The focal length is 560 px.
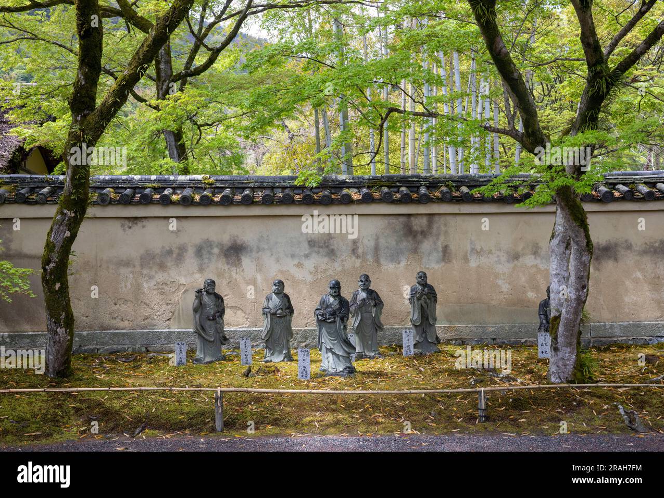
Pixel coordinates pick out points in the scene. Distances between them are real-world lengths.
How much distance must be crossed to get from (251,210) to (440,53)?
9545mm

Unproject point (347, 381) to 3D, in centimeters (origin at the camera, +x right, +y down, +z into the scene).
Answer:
(24, 212, 889)

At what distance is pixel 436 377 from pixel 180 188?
644 centimetres

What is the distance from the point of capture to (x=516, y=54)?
9247 millimetres

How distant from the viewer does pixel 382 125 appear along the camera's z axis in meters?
8.03

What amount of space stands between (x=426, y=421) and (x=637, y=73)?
392 inches

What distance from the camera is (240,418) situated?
737 cm

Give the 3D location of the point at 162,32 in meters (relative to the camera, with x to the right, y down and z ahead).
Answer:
(-2.59, -3.30, 8.48)

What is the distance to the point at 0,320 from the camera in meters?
11.3

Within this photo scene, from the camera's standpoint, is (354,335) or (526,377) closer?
(526,377)

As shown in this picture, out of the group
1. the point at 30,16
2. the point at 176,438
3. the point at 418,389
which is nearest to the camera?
the point at 176,438

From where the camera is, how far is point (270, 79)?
53.1ft

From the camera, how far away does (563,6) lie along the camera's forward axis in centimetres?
852

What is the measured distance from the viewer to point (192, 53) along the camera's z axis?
625 inches

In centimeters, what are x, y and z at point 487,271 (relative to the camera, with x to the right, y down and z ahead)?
(328, 47, 1177)

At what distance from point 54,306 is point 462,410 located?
20.4 feet

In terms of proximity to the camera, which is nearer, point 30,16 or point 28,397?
point 28,397

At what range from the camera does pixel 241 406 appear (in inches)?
302

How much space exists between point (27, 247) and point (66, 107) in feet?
17.1

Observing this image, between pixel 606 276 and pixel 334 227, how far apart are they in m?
5.78

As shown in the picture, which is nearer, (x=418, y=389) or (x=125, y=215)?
(x=418, y=389)

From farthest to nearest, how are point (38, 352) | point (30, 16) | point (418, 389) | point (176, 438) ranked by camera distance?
point (30, 16), point (38, 352), point (418, 389), point (176, 438)

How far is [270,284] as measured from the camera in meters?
11.7
